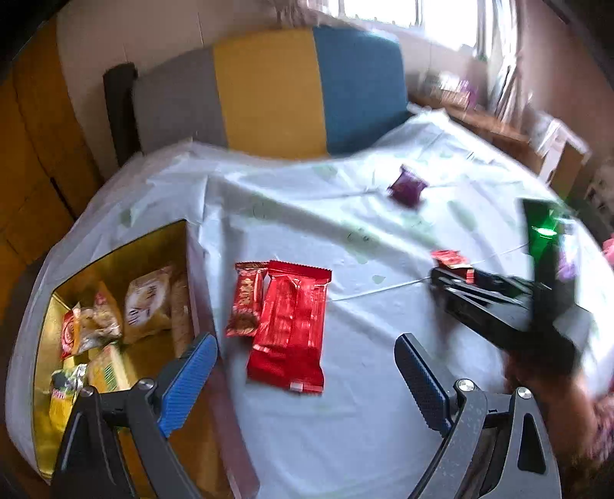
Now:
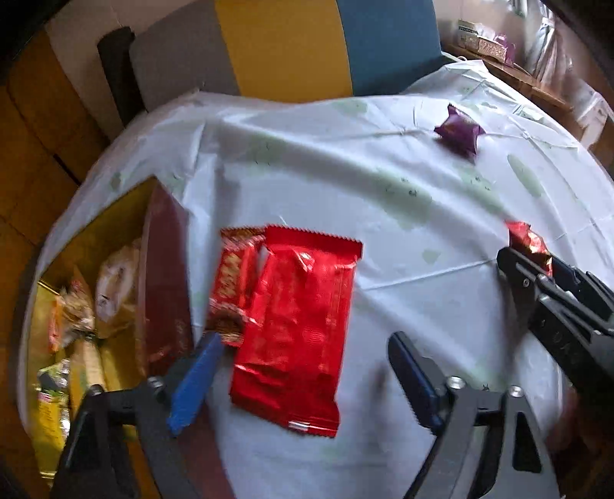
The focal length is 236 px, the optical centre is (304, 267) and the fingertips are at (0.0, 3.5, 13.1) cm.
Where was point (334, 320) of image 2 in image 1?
[315, 316]
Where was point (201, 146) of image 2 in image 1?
[207, 198]
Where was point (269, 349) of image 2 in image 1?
[275, 335]
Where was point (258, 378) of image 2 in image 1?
[268, 355]
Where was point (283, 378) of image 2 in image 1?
[285, 353]
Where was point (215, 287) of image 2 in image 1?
[235, 299]
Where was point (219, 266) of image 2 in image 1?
[237, 286]
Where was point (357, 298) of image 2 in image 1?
[329, 305]
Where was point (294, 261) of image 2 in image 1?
[288, 283]
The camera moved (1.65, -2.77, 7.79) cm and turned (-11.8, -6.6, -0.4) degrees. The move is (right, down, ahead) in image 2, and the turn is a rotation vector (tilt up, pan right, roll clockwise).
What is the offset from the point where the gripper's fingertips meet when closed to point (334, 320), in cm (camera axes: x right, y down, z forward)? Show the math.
Same point in image 1: (315, 316)
Lens distortion: small
Corrected for the turn = (315, 316) rotated by (11.8, 6.6, 0.4) degrees = (342, 267)
Shift in y = 267 − 320 = -53 px
Pixels from centre = 267 − 267 = 0 px
Depth = (focal length × move down − pixels from centre × move ahead) / shift = (236 × (-2.77) − 0 × 7.79) / (-53) = (-653.72 − 0) / (-53) = -653.72 / (-53) = 12.3 cm
Right of the camera = (x − centre x) × depth / focal length = (334 − 304) × 12.3 / 236 = 1.6 cm
Down from the camera = (y − centre y) × depth / focal length = (320 − 267) × 12.3 / 236 = 2.8 cm
Offset = (right, down, depth) − fingertips = (1.6, 2.8, 12.3) − (0.0, 3.5, 13.1) = (1.6, -0.7, -0.8) cm
Between the fingers? yes
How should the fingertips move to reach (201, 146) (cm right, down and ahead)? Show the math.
Same point in image 1: (207, 198)
Lens distortion: too large to triangulate
Depth ≈ 25.8 cm
Right of the camera ≈ -13.4 cm
Down from the camera ≈ -15.9 cm
Offset = (right, down, depth) − fingertips = (-13.4, -15.9, 25.8) − (0.0, 3.5, 13.1) = (-13.4, -19.4, 12.7) cm
Between the fingers? no
